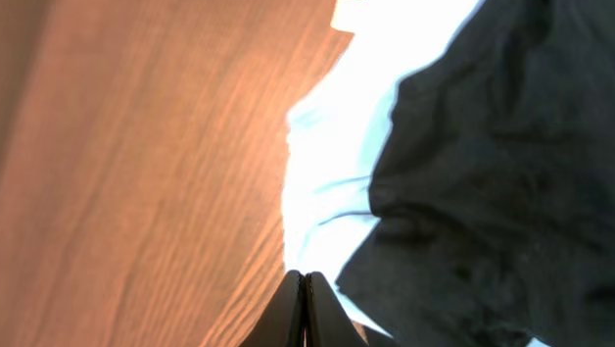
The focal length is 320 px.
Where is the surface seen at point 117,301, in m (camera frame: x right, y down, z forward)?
(-0.227, 0.152, 0.374)

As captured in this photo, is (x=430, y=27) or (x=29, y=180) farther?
(x=29, y=180)

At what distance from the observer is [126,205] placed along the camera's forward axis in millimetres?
358

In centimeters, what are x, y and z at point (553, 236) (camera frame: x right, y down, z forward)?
(17.6, 4.5, 22.7)

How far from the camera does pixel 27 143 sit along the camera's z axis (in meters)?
0.41

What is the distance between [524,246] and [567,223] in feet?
0.10

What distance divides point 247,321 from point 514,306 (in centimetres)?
23.5

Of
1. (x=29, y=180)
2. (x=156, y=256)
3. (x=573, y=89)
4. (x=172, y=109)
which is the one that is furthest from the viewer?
(x=29, y=180)

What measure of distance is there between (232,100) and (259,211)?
109mm

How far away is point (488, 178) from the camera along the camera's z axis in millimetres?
238

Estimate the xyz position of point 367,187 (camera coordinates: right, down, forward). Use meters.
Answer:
(0.050, 0.012, 0.266)

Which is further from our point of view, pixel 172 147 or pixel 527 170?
pixel 172 147

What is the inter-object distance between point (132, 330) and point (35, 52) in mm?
362

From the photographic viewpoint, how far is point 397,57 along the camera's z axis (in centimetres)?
25.2

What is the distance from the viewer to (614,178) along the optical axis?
21.4 cm

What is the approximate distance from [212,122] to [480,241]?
0.847 ft

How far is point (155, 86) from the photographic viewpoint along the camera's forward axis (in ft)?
1.09

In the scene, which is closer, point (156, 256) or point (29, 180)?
point (156, 256)

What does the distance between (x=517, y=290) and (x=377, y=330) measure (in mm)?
111

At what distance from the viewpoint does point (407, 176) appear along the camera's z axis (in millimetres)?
256

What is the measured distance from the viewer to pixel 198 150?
0.32 meters

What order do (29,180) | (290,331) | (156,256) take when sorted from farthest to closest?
(29,180), (156,256), (290,331)

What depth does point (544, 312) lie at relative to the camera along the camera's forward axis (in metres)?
0.23
